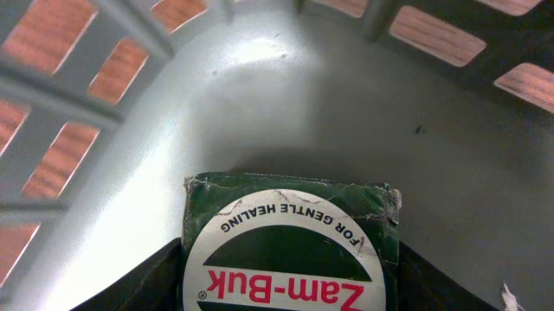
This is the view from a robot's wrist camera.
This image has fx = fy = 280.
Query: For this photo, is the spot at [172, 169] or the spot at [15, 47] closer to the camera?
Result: the spot at [15, 47]
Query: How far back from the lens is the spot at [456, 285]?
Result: 62 mm
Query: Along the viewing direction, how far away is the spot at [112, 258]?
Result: 100 mm
